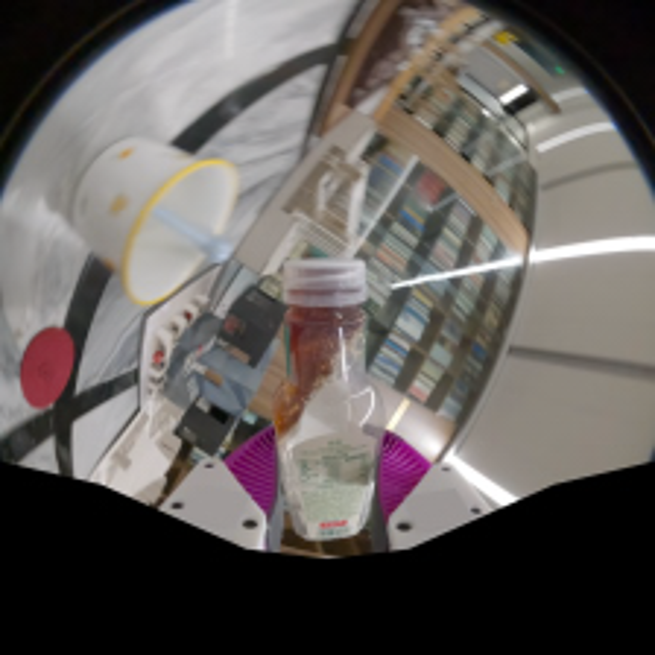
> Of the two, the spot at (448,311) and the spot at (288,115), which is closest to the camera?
The spot at (288,115)
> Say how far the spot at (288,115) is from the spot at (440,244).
Roughly 243 centimeters
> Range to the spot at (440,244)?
Roughly 233 centimeters
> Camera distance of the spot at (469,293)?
Roughly 245 centimeters
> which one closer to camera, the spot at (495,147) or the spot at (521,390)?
The spot at (521,390)
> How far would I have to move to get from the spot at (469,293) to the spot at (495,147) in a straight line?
Roughly 269 centimeters
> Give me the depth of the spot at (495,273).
Roughly 254 centimeters
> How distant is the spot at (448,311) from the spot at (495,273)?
Roughly 94 centimeters
